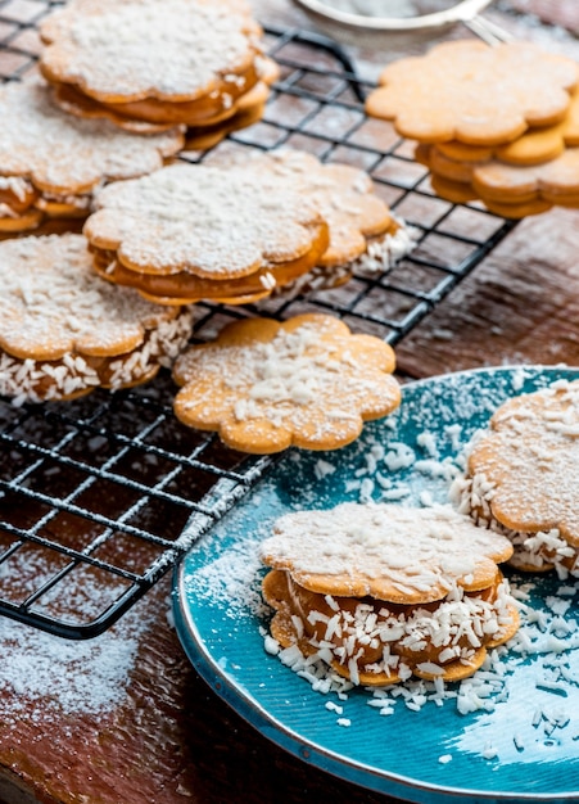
Q1. Can you see whether the golden brown cookie at pixel (x=389, y=590) or the surface at (x=85, y=171) is farther from the camera?
1: the golden brown cookie at pixel (x=389, y=590)
2: the surface at (x=85, y=171)
A1. 2

Q2. Can you see whether the surface at (x=95, y=156) or the surface at (x=257, y=429) is farther from the camera?
1: the surface at (x=257, y=429)
2: the surface at (x=95, y=156)
A2. 2

Q3. the camera and the surface at (x=258, y=265) more than 1300 mm apart?
1: Yes
2: No
A3. 2

Q4. what's the real distance the golden brown cookie at pixel (x=389, y=590) to the surface at (x=257, y=429)
1: 125 mm
2: 191 mm
3: 81 mm
4: 53 mm
A4. 3

Q5. How far off is the surface at (x=85, y=171) from the surface at (x=258, y=265)?
1: 137 mm
2: 85 mm
A5. 2

